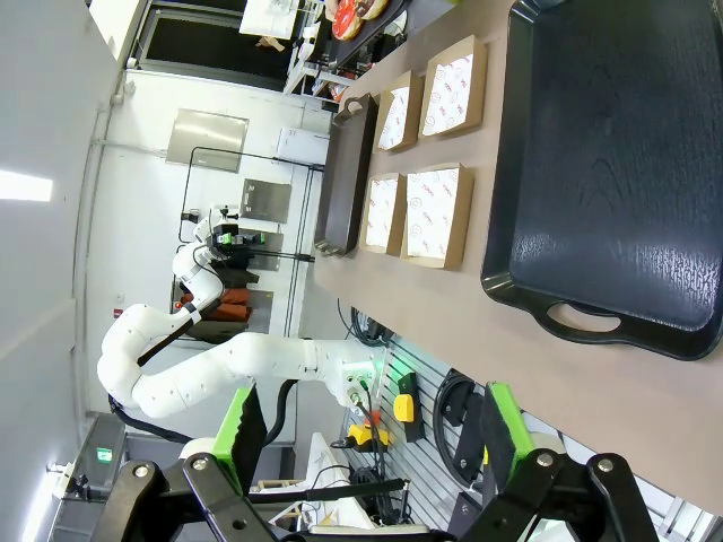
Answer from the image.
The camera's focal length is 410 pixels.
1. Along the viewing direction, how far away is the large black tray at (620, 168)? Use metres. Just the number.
0.313
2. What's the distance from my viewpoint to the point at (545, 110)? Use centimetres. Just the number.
40.6
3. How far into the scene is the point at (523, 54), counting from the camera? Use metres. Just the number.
0.427
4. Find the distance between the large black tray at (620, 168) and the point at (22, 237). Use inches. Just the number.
120.2
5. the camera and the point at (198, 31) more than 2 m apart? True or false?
True
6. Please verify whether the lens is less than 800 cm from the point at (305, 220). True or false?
True
